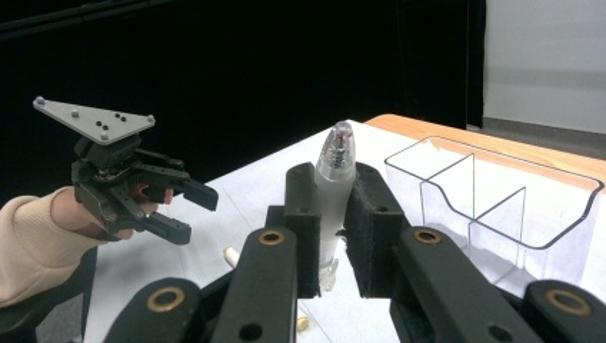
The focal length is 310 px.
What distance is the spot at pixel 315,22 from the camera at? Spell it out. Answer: one hundred twenty-six centimetres
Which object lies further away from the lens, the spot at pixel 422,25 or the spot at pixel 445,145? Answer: the spot at pixel 422,25
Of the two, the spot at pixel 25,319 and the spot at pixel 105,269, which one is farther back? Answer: the spot at pixel 105,269
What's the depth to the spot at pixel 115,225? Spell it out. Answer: twenty-eight centimetres
